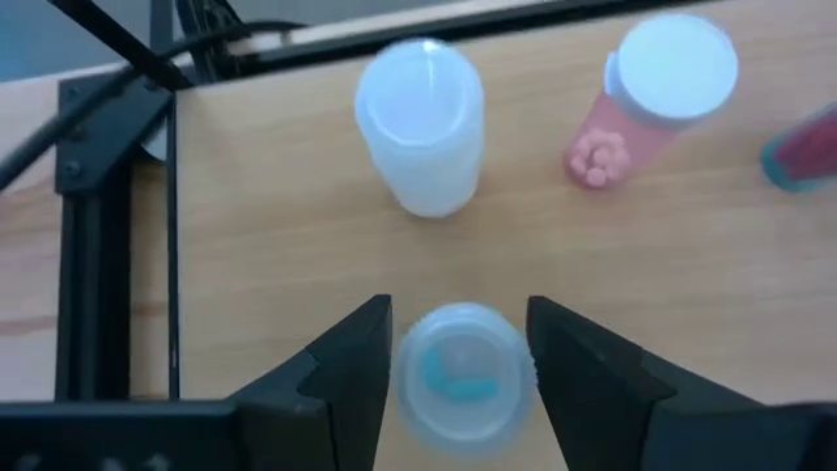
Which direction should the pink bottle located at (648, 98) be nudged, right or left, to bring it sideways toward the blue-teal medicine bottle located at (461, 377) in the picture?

Left.

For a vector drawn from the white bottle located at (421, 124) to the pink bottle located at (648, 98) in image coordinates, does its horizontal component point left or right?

Right.

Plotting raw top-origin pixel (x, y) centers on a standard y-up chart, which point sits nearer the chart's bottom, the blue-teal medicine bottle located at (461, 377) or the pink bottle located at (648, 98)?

The pink bottle.

